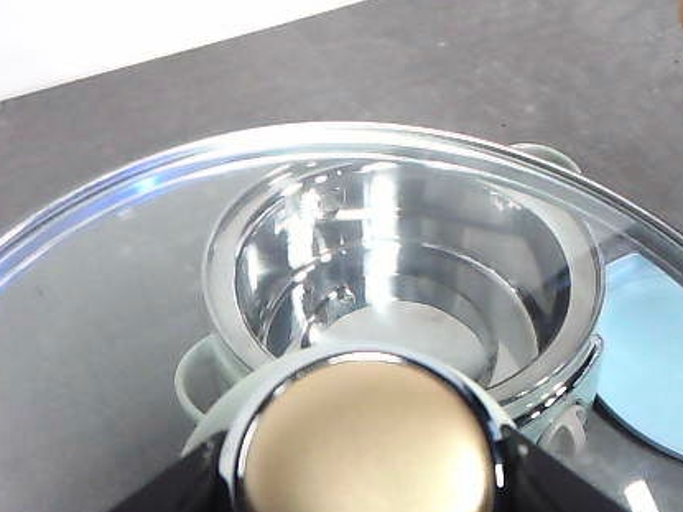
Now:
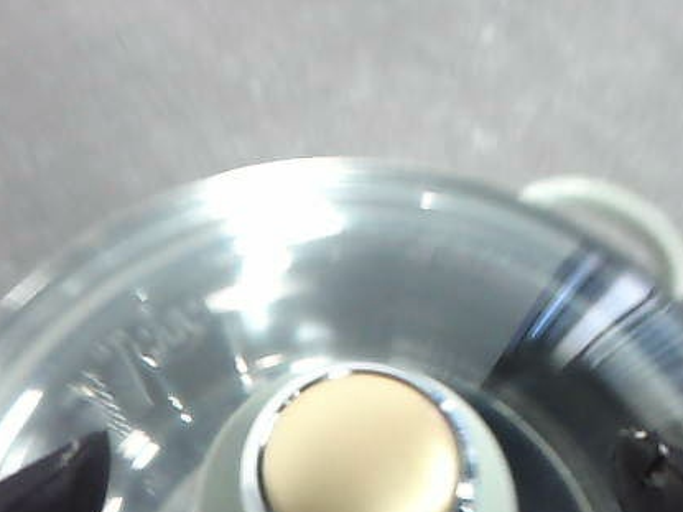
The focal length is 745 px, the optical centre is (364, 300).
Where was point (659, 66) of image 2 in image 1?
[644, 138]
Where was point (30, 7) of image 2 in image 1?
[252, 77]
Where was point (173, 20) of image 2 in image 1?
[336, 90]
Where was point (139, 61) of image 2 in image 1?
[313, 110]
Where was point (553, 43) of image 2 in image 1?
[575, 120]
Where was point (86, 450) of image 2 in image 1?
on the gripper
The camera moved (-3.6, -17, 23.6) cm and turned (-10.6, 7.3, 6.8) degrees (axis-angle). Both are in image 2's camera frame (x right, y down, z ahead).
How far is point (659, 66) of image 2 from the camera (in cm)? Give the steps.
Same point in image 1: (644, 138)
Lens distortion: small
With the camera's turn undone = (644, 138) rotated by (10.6, -7.3, -6.8) degrees = (524, -33)
Parallax in x = 524 - 659 = -135 px
Pixels from centre = 524 - 364 = 160 px
Depth = (focal length * move right - pixels from centre * move ahead) / parallax = (745 * (-3.6) - 160 * 23.6) / (-135) = (-2682 - 3776) / (-135) = -6458 / (-135) = 47.8 cm
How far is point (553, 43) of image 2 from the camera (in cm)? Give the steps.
Same point in image 1: (575, 120)
Lens distortion: small
With the camera's turn undone = (575, 120) rotated by (10.6, -7.3, -6.8) degrees = (454, -47)
Parallax in x = 454 - 553 = -99 px
Pixels from centre = 454 - 364 = 90 px
Depth = (focal length * move right - pixels from centre * move ahead) / parallax = (745 * (-3.6) - 90 * 23.6) / (-99) = (-2682 - 2124) / (-99) = -4806 / (-99) = 48.5 cm
